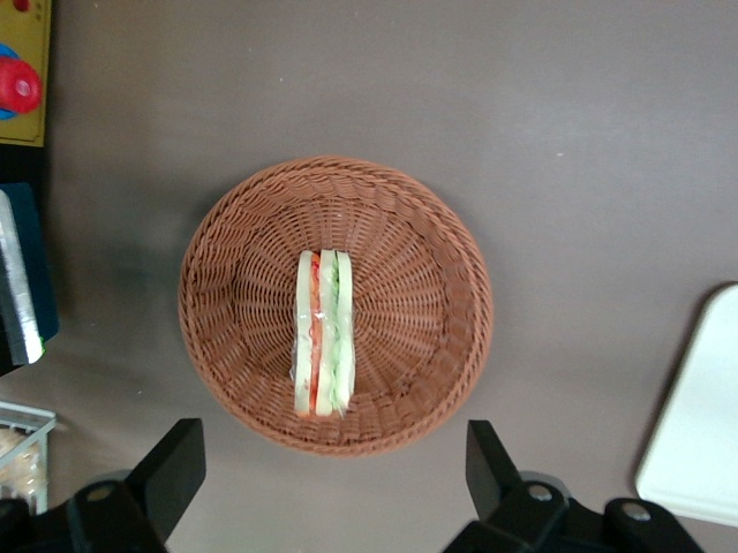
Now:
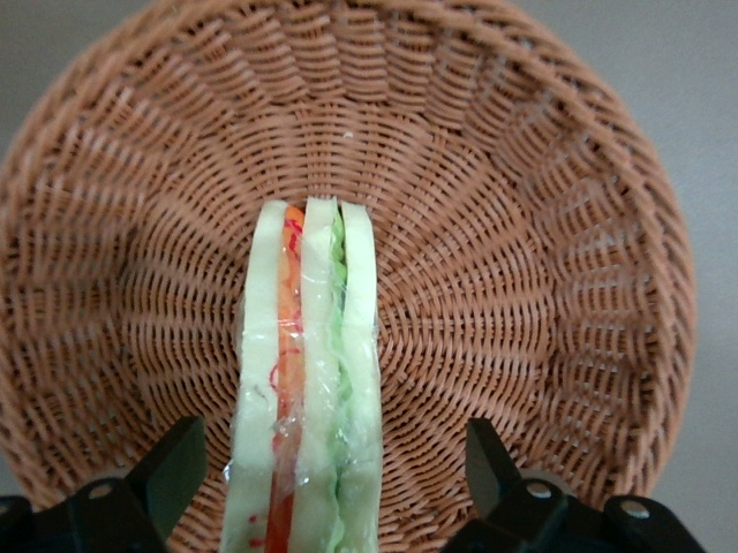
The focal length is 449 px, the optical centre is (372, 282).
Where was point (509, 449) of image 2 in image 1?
[424, 363]
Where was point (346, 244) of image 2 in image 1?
[339, 273]
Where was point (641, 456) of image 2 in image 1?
[469, 363]
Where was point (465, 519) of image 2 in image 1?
[404, 396]
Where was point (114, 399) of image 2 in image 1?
[234, 342]
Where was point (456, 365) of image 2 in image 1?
[395, 323]
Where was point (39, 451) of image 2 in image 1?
[208, 364]
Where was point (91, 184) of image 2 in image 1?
[223, 246]
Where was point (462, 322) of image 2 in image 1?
[397, 303]
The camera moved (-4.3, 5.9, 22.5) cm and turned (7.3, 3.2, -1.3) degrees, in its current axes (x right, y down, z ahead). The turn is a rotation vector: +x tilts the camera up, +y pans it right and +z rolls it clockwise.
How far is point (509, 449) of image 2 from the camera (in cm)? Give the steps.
Match in image 1: (424, 363)
Lens distortion: small
With the camera's turn undone = (424, 363) rotated by (-7.3, -3.2, 1.3) degrees = (397, 424)
Disparity in x = 397 − 509 = -112 px
Pixels from centre = 397 − 372 = 25 px
Depth = (focal length × move right − pixels from centre × move ahead) ÷ disparity = (449 × (-4.3) − 25 × 22.5) ÷ (-112) = (-1930.7 − 562.5) ÷ (-112) = -2493.2 ÷ (-112) = 22.3 cm
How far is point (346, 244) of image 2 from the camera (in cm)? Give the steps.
Match in image 1: (339, 273)
Lens distortion: small
With the camera's turn undone = (339, 273) rotated by (-7.3, -3.2, 1.3) degrees = (313, 329)
Disparity in y = 329 − 244 = 85 px
Pixels from centre = 329 − 282 = 47 px
Depth = (focal length × move down − pixels from centre × move ahead) ÷ disparity = (449 × 5.9 − 47 × 22.5) ÷ 85 = (2649.1 − 1057.5) ÷ 85 = 1591.6 ÷ 85 = 18.7 cm
